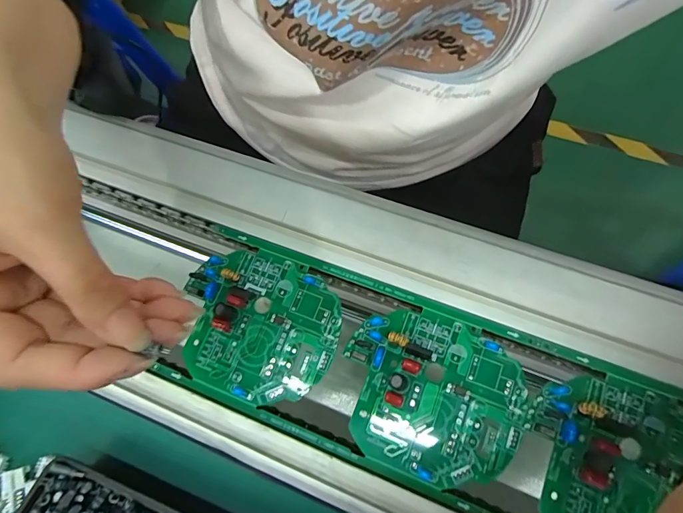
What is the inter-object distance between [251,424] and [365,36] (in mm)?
212

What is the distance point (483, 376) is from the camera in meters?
0.221

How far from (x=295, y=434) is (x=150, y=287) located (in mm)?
108

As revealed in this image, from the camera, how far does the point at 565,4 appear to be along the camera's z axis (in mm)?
180

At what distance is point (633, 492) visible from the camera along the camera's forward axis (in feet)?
0.644

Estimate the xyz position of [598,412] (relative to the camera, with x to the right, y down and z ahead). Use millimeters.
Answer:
(126, 76, 202)

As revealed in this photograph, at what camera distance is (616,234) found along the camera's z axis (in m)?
1.002

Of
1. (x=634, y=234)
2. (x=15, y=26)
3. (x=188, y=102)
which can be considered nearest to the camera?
(x=15, y=26)

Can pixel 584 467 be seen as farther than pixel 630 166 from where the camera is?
No

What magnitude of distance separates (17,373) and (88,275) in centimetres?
4.0

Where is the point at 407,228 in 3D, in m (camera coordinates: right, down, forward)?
(0.038, -0.016, 0.238)

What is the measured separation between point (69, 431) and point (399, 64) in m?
0.281

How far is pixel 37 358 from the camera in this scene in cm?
14.8

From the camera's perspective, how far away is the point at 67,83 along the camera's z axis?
223mm

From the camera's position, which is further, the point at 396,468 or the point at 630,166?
the point at 630,166

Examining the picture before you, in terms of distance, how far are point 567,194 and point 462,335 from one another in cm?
101.7

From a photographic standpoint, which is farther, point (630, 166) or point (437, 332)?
point (630, 166)

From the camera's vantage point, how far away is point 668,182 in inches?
38.69

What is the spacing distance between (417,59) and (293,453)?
0.770ft

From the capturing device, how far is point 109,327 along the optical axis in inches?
6.20

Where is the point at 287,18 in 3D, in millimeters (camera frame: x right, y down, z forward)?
(-31, -137, 236)

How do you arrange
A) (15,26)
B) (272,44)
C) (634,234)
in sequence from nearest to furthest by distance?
(15,26) < (272,44) < (634,234)

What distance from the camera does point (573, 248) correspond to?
103.7cm
